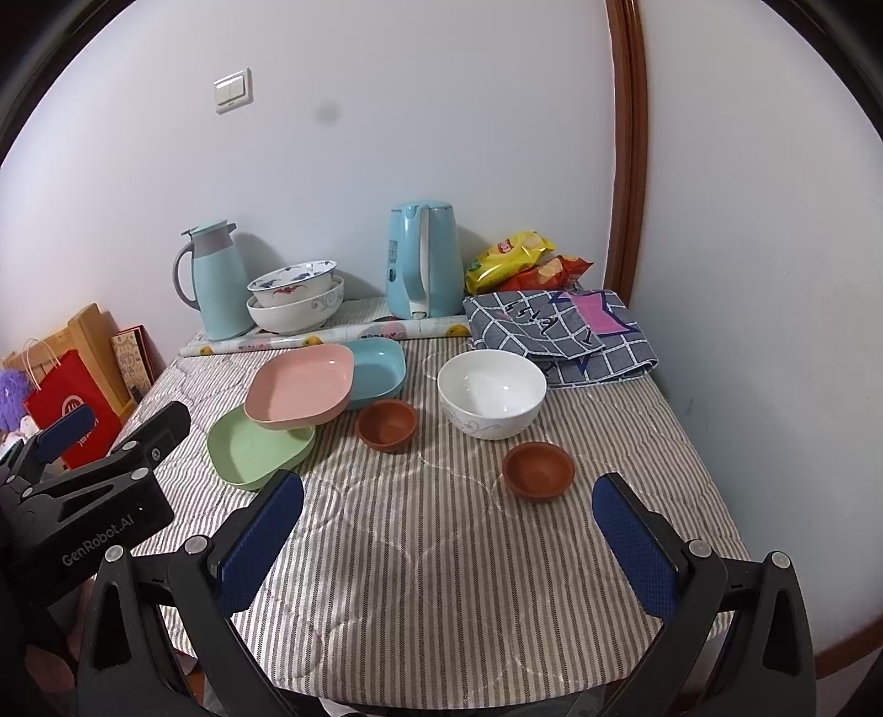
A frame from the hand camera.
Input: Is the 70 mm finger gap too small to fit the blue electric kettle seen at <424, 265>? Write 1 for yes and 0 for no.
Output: 1
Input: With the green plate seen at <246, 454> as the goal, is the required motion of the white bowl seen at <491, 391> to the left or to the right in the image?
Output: Left.
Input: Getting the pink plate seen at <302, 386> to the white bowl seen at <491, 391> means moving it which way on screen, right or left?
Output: Right.
